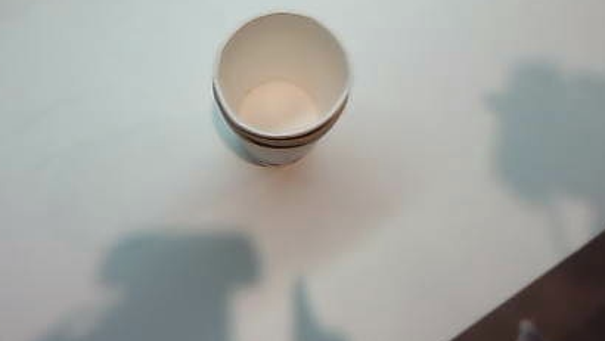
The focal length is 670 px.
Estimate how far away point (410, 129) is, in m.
0.47
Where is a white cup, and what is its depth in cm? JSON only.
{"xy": [282, 68], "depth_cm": 42.1}
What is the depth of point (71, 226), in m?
0.43
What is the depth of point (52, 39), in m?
0.47
